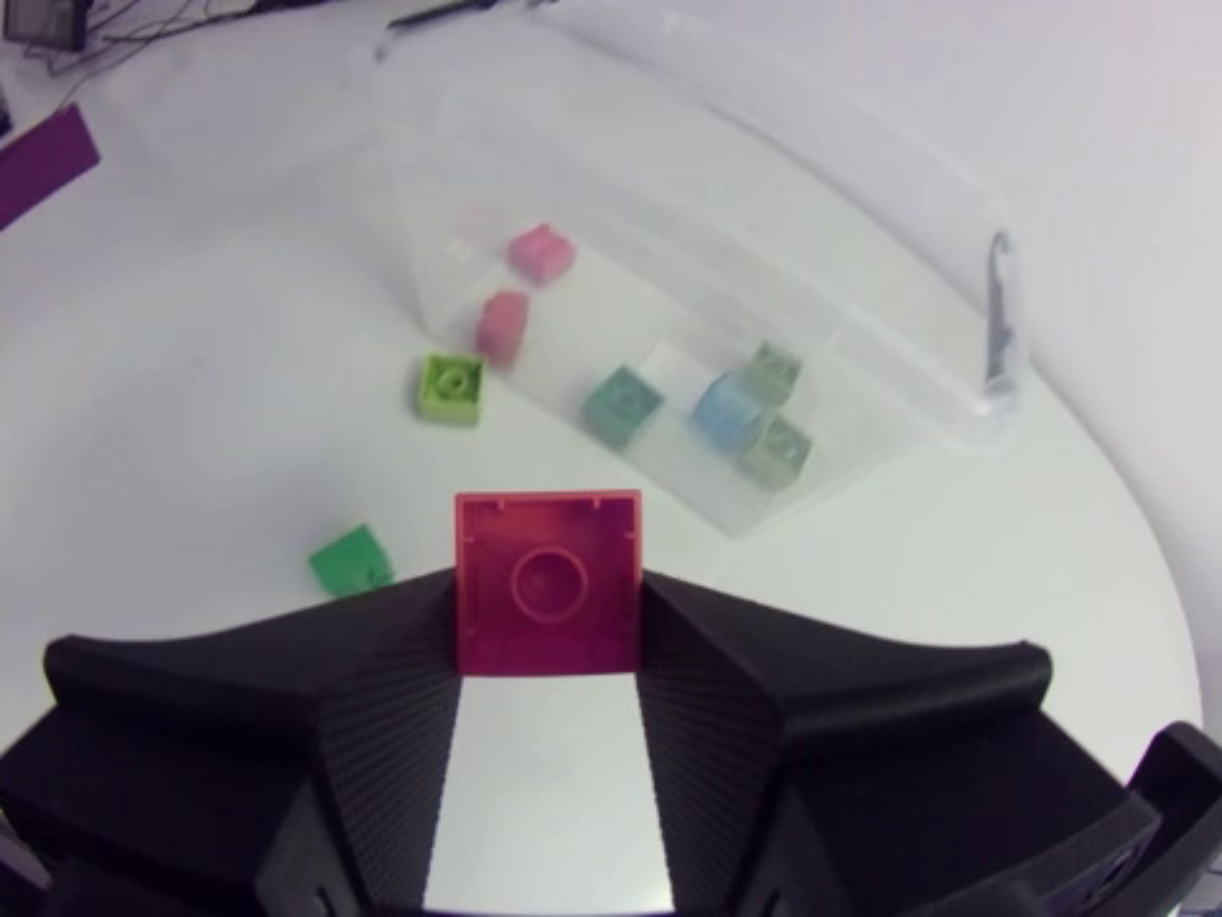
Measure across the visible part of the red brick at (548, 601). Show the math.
Real span ≈ 3.2 cm
Edge pixels: (548, 492), (548, 673)
Span in pixels = 673 - 492 = 181 px
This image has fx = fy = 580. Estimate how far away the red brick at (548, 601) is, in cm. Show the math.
Distance from the camera = focal length × real span / span in pixels = 580 × 3.2 / 181 = 10.3 cm
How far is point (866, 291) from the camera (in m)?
0.298
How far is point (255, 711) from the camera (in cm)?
3.8
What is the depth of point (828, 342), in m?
0.151
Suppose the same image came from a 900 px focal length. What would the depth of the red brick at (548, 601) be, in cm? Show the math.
Distance from the camera = focal length × real span / span in pixels = 900 × 3.2 / 181 = 15.9 cm
